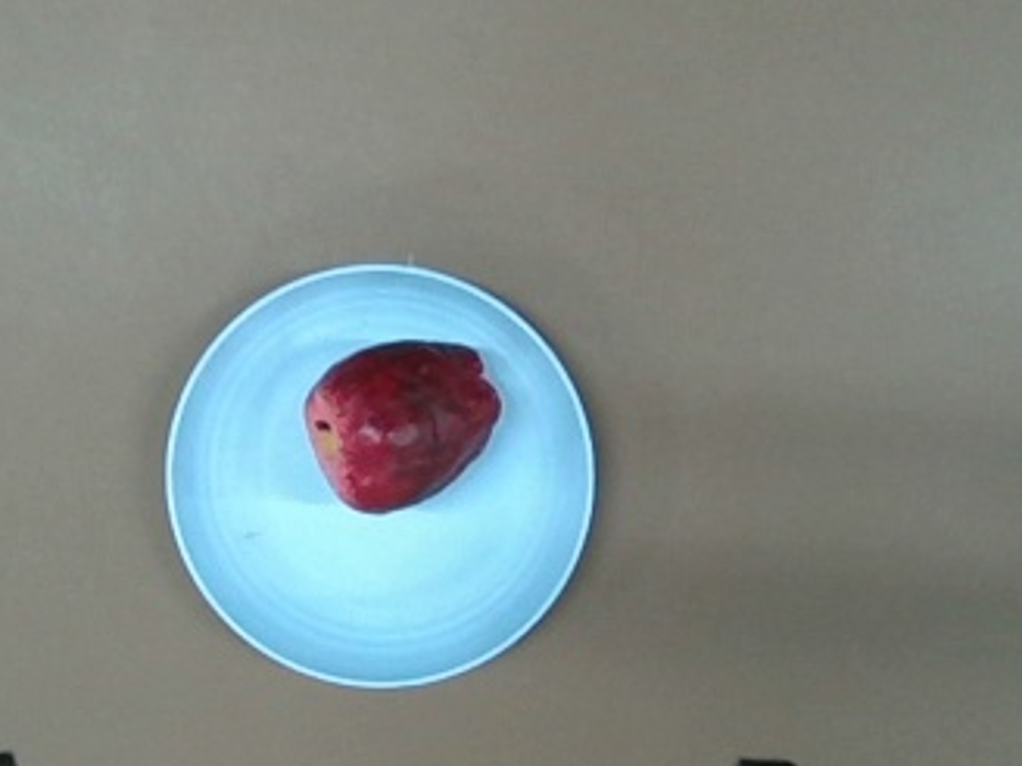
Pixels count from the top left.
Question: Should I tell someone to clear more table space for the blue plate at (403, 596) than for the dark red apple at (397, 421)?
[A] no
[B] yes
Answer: B

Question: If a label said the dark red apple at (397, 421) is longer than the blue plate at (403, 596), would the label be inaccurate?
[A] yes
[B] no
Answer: A

